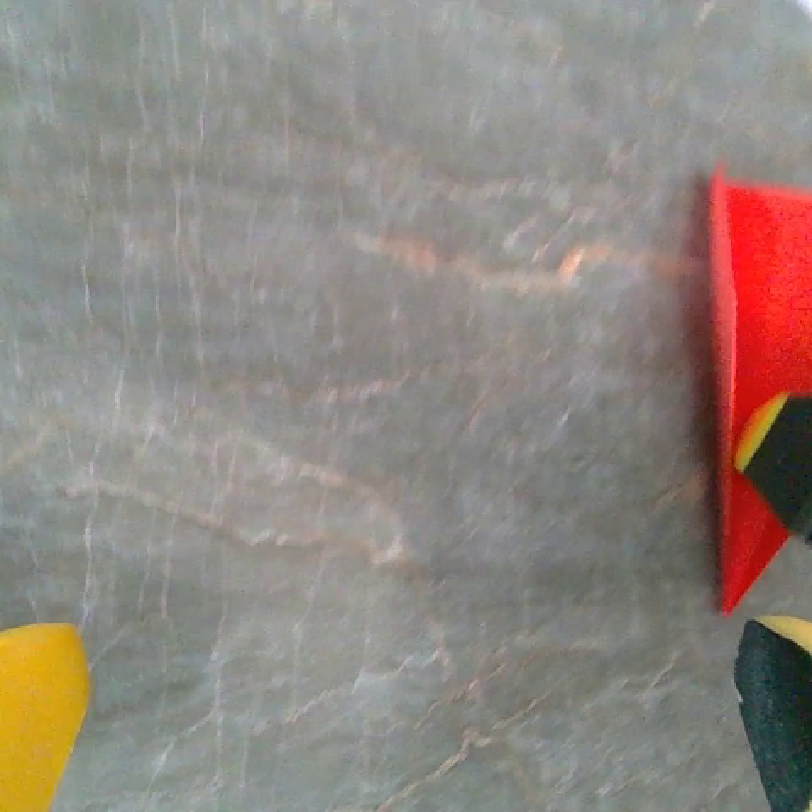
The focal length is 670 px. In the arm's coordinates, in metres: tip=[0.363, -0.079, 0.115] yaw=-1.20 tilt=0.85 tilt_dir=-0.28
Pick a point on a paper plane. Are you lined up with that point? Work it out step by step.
Paper plane: pixel (789, 322)
Going straight down, the gripper lands at: (196, 600)
Error right in the picture ≈ 0.254 m
Error up in the picture ≈ 0.110 m
Picture right, in the arm's axes = (cos(yaw), sin(yaw)) = (cos(-1.20), sin(-1.20)) = (0.362, -0.932)
Picture up, in the arm's axes = (-sin(yaw), cos(yaw)) = (0.932, 0.362)
Move = error right × picture right + error up × picture up = 0.254 × (0.362, -0.932) + 0.110 × (0.932, 0.362) = (0.194, -0.197) m
Target = tip + move = (0.363, -0.079) + (0.194, -0.197) = (0.557, -0.276) m
Length of the move = √(0.194² + (-0.197)²) = 0.276 m
Lined up (within 0.02 m)? 0.276 ≥ 0.02, so no
